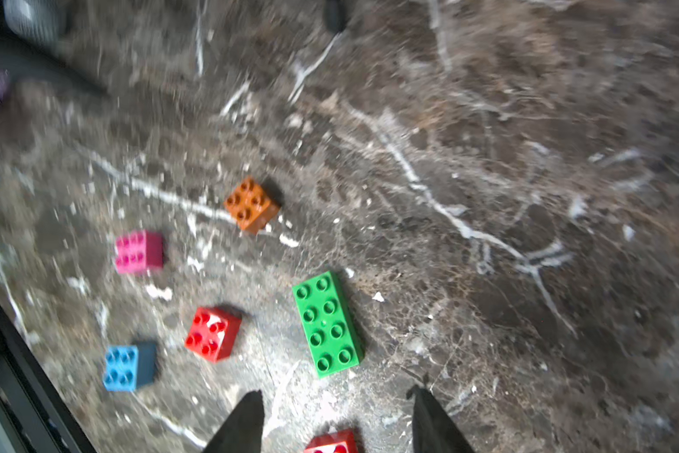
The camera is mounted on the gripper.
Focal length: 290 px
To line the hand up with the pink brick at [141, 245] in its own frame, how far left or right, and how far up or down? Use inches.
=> 6.9 in to the left; 1.4 in down.
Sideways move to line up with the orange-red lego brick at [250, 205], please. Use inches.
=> 2.7 in to the left.
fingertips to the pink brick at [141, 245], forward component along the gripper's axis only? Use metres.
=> 0.169 m.
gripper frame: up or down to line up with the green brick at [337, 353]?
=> Down.
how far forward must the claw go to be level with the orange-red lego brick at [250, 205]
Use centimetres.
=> 16.4 cm.
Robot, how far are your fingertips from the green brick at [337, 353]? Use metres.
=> 0.107 m.
